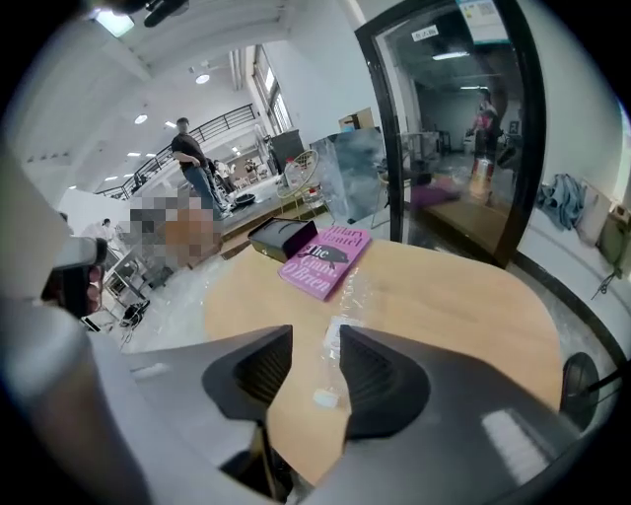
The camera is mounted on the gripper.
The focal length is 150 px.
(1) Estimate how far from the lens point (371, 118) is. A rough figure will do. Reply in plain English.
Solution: Looks like 1.07 m.
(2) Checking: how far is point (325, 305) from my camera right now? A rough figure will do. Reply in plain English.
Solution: It's 0.31 m away.
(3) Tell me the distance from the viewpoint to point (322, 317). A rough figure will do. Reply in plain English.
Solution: That's 0.29 m.
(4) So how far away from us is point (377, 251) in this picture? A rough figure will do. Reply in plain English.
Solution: Close to 0.39 m.
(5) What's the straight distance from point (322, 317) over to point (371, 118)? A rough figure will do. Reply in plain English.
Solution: My estimate is 1.67 m.
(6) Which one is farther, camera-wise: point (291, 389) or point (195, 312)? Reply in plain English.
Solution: Point (195, 312).
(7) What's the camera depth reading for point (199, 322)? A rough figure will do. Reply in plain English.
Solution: I'd estimate 1.00 m.
